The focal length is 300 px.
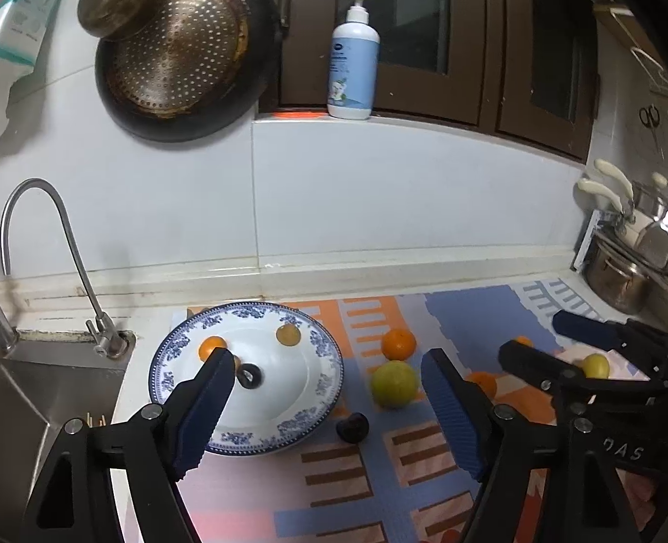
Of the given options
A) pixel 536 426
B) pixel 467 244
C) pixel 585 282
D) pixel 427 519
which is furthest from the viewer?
pixel 585 282

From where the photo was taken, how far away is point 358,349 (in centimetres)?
35.2

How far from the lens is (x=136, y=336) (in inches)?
13.18

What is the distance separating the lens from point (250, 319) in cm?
37.2

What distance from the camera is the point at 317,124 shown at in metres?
0.327

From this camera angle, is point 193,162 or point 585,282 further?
point 585,282

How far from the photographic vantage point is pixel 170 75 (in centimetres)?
22.2

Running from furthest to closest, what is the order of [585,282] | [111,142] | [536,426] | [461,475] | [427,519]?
[585,282], [111,142], [461,475], [427,519], [536,426]

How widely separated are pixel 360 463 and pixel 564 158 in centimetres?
68.3

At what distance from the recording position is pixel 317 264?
429mm

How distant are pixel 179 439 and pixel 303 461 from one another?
8.09 inches

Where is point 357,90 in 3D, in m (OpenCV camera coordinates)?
(0.030, -0.221, 0.319)

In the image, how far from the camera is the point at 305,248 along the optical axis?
41.6 centimetres

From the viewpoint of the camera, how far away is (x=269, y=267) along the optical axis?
414 millimetres

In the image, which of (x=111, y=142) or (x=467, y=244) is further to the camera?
(x=467, y=244)

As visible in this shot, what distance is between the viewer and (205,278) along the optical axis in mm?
389

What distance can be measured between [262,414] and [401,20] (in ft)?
1.797

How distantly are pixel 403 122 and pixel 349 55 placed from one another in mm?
127

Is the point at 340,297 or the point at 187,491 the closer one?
the point at 187,491

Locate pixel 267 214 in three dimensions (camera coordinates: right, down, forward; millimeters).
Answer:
(-86, -74, 376)

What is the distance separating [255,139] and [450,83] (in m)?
0.321

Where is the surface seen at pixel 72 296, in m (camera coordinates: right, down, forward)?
(-0.422, 0.040, 0.345)

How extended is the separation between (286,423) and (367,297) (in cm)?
22.6
